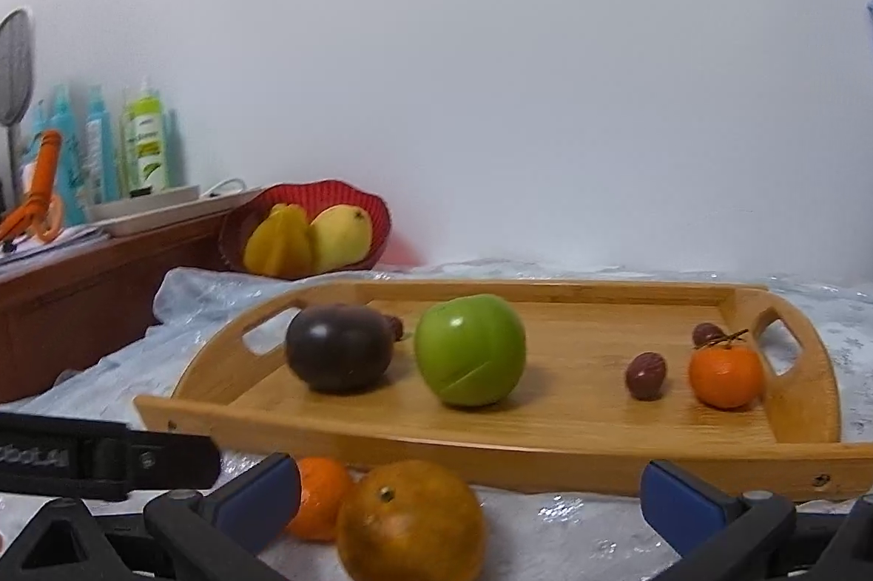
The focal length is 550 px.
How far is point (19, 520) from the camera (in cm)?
21.1
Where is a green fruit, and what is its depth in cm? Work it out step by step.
Location: (468, 341)
Endpoints: (461, 297), (481, 405)
Size in the image = sqrt((481 - 461)^2 + (405 - 297)^2) = 110 px
Physical size: about 5.5 cm
Depth = focal length * physical size / size in the image = 550 * 5.5 / 110 = 27.5 cm
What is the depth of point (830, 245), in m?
0.647
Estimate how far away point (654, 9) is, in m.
0.610
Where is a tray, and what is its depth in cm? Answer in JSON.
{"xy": [599, 454], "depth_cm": 20.8}
